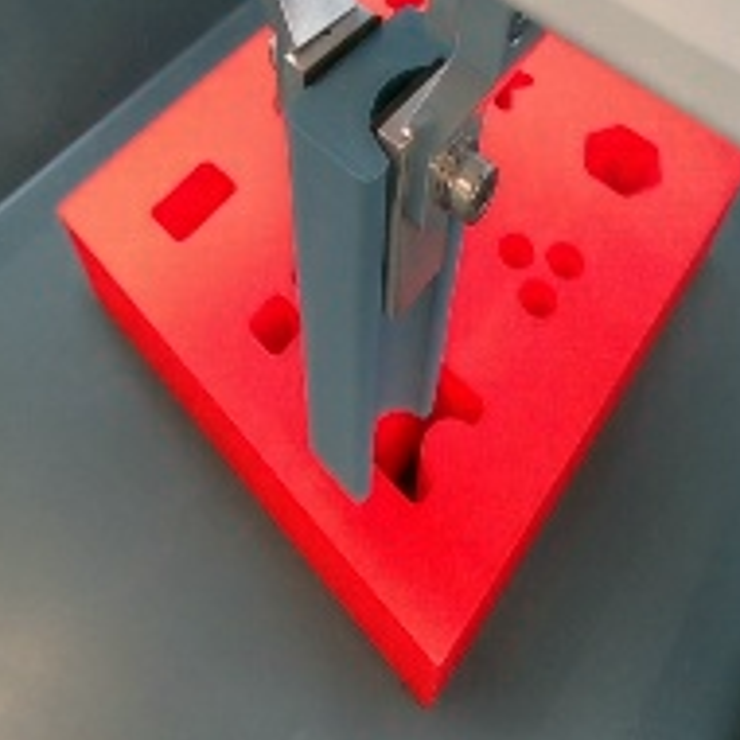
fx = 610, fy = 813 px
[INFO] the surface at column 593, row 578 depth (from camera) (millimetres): 249
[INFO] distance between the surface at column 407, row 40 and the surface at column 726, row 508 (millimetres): 218
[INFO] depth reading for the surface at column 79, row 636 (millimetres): 238
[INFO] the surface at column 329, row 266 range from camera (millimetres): 136
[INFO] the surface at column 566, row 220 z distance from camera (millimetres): 266
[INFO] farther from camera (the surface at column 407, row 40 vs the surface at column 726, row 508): surface at column 726, row 508
